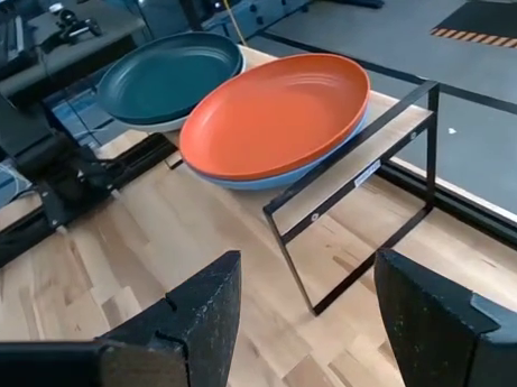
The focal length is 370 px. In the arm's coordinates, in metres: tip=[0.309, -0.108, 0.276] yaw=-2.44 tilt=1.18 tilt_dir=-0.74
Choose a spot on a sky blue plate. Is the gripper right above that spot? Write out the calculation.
Sky blue plate: at (266, 182)
Where the gripper would land: below the image
Error right in the image ≈ -0.050 m
Error up in the image ≈ 0.168 m
Image right, in the arm's axes = (cos(yaw), sin(yaw)) = (cos(-2.44), sin(-2.44)) = (-0.764, -0.645)
Image up, in the arm's axes = (-sin(yaw), cos(yaw)) = (0.645, -0.764)
Move = error right · image right + error up · image up = -0.050 · (-0.764, -0.645) + 0.168 · (0.645, -0.764) = (0.147, -0.096) m
Goal = tip + move = (0.309, -0.108) + (0.147, -0.096) = (0.456, -0.204) m
Length of the move = √(0.147² + (-0.096)²) = 0.176 m
Lined up (within 0.02 m)? 0.176 ≥ 0.02, so no
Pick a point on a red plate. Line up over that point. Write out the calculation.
Red plate: at (279, 110)
Where the gripper would land: below the image
Error right in the image ≈ -0.038 m
Error up in the image ≈ 0.288 m
Image right, in the arm's axes = (cos(yaw), sin(yaw)) = (cos(-2.44), sin(-2.44)) = (-0.764, -0.645)
Image up, in the arm's axes = (-sin(yaw), cos(yaw)) = (0.645, -0.764)
Move = error right · image right + error up · image up = -0.038 · (-0.764, -0.645) + 0.288 · (0.645, -0.764) = (0.215, -0.196) m
Goal = tip + move = (0.309, -0.108) + (0.215, -0.196) = (0.524, -0.304) m
Length of the move = √(0.215² + (-0.196)²) = 0.291 m
Lined up before the move (within 0.02 m)? 0.291 ≥ 0.02, so no
